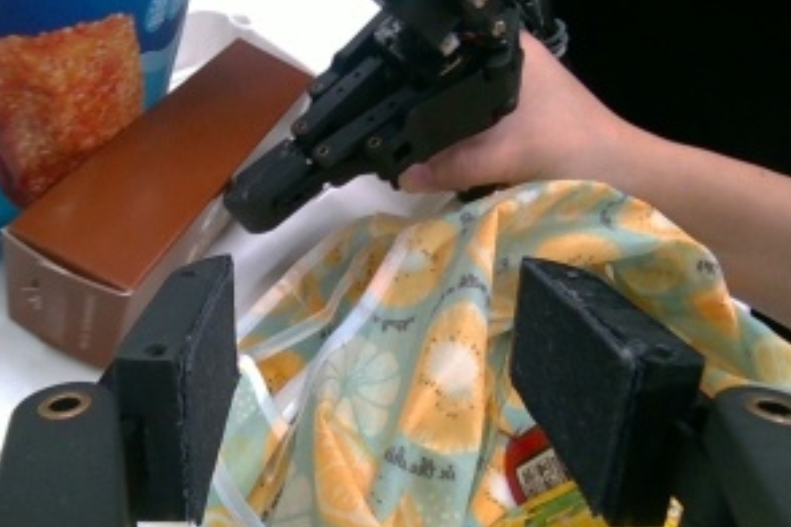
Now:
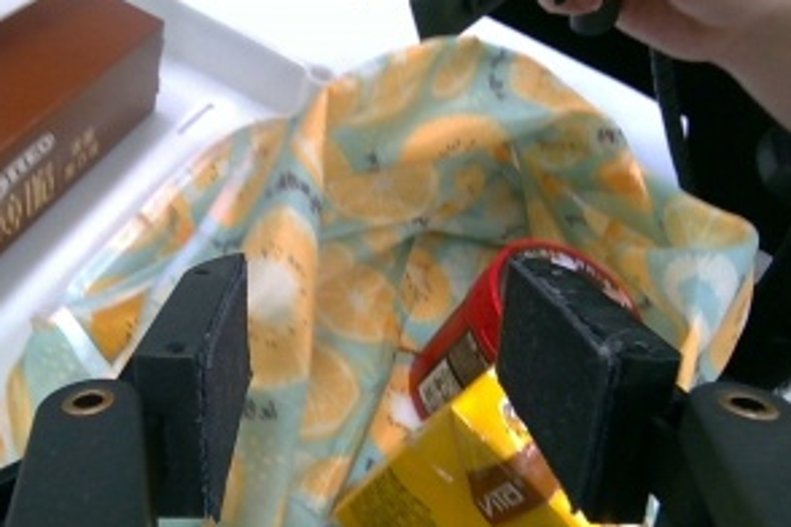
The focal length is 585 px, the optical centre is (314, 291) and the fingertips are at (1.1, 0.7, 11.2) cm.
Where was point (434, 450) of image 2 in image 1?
out of view
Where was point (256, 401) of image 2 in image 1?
[436, 463]
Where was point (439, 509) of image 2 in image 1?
out of view
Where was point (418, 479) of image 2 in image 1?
out of view
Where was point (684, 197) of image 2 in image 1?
[778, 339]
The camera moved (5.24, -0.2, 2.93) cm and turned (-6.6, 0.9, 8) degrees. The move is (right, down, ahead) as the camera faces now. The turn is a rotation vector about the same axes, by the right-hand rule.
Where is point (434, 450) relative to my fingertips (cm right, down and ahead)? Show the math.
In image 1: out of view, so can't triangulate
Depth ≈ 14.1 cm
Right of the camera = (x - centre x) · depth / focal length = (434 - 314) · 14.1 / 585 = 2.9 cm
Down from the camera = (y - centre y) · depth / focal length = (450 - 291) · 14.1 / 585 = 3.8 cm
From the fingertips = (right, down, depth) - fingertips = (2.9, 3.8, 14.1) - (1.1, 0.7, 11.2) = (1.8, 3.1, 2.9) cm
Between the fingers? no
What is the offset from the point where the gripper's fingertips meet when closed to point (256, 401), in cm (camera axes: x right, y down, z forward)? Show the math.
In image 1: (436, 463)
Lens distortion: small
With the camera's turn undone = (436, 463) rotated by (6.6, -0.9, -8) degrees = (441, 374)
Shift in x = 441 - 256 = 185 px
Pixels from centre = 441 - 314 = 127 px
Depth = (focal length · move right - pixels from centre · move ahead) / shift = (585 · 5.24 - 127 · 2.93) / 185 = (3065.4 - 372.11) / 185 = 2693.29 / 185 = 14.6 cm
Right of the camera = (x - centre x) · depth / focal length = (256 - 314) · 14.6 / 585 = -1.4 cm
Down from the camera = (y - centre y) · depth / focal length = (401 - 291) · 14.6 / 585 = 2.7 cm
From the fingertips = (right, down, depth) - fingertips = (-1.4, 2.7, 14.6) - (1.1, 0.7, 11.2) = (-2.5, 2.0, 3.4) cm
Between the fingers? no
